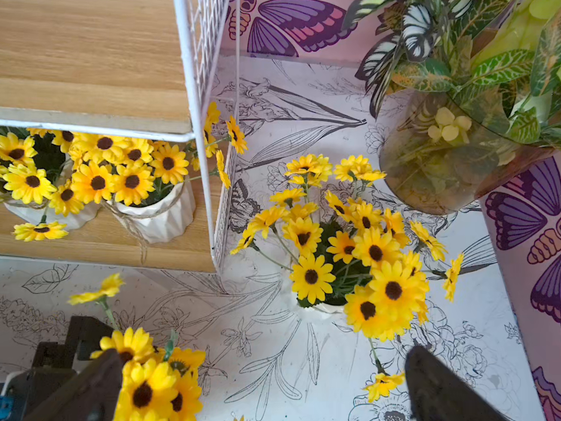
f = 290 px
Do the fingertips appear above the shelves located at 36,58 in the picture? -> no
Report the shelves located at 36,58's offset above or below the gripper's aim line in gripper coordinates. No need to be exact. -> up: 0.08 meters
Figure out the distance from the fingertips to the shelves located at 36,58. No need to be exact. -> 0.18 meters
